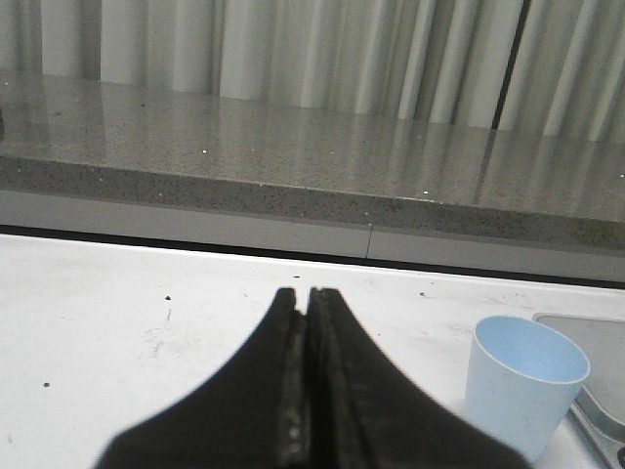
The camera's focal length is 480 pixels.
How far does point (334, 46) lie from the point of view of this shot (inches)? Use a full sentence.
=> From the look of it, point (334, 46) is 45.0 inches from the camera.
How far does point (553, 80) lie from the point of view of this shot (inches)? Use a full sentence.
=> From the look of it, point (553, 80) is 45.9 inches from the camera.
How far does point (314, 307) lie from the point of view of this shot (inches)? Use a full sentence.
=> From the look of it, point (314, 307) is 4.5 inches from the camera.
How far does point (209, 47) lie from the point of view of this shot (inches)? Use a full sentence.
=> From the look of it, point (209, 47) is 44.1 inches from the camera.
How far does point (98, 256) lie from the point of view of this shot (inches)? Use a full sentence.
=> From the look of it, point (98, 256) is 21.6 inches from the camera.
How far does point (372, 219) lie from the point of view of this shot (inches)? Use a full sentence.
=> From the look of it, point (372, 219) is 23.2 inches from the camera.
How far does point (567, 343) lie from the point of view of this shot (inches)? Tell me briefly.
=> Looking through the camera, point (567, 343) is about 13.8 inches away.
